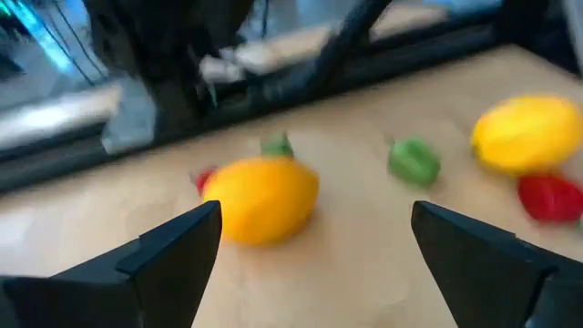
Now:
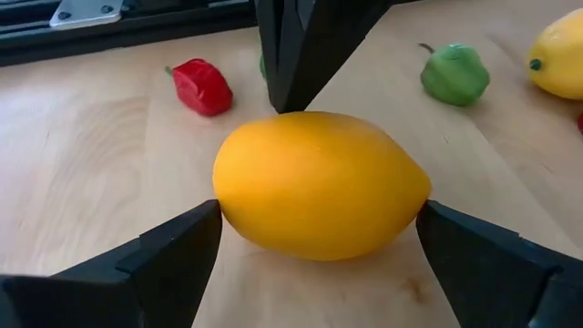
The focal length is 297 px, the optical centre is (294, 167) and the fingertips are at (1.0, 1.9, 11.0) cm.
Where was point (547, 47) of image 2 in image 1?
[482, 136]
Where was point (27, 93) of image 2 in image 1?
[89, 201]
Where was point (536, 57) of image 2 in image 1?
[475, 144]
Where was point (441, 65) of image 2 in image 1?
[400, 155]
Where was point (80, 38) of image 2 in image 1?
[123, 154]
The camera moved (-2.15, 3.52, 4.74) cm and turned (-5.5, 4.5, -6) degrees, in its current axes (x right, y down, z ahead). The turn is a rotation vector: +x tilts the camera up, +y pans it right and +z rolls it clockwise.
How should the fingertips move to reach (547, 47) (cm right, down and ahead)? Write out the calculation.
Match in image 1: (482, 136)
Lens distortion: small
With the camera's turn undone = (482, 136) rotated by (5.5, -4.5, 6) degrees = (456, 127)
Shift in x = 456 − 547 = -91 px
Pixels from centre = 456 − 294 = 162 px
Depth = (focal length × move right − pixels from centre × move ahead) ÷ shift = (297 × (-2.15) − 162 × 4.74) ÷ (-91) = (-638.55 − 767.88) ÷ (-91) = -1406.43 ÷ (-91) = 15.5 cm
Right of the camera ≈ 13.5 cm
Down from the camera ≈ -6.3 cm
From the fingertips = (right, down, depth) − fingertips = (13.5, -6.3, 15.5) − (1.0, 1.9, 11.0) = (12.5, -8.2, 4.5) cm
Between the fingers? no
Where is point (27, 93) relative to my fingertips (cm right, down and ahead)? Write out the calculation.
Match in image 1: (89, 201)
Lens distortion: small
With the camera's turn undone = (89, 201) rotated by (5.5, -4.5, 6) degrees = (52, 149)
Shift in y = 149 − 93 = 56 px
Pixels from centre = 149 − 167 = -18 px
Depth = (focal length × move down − pixels from centre × move ahead) ÷ shift = (297 × 3.52 − (-18) × 4.74) ÷ 56 = (1045.44 − (-85.32)) ÷ 56 = 1130.76 ÷ 56 = 20.2 cm
Right of the camera ≈ -18.4 cm
Down from the camera ≈ -5.0 cm
From the fingertips = (right, down, depth) − fingertips = (-18.4, -5.0, 20.2) − (1.0, 1.9, 11.0) = (-19.4, -6.9, 9.2) cm
Between the fingers? no
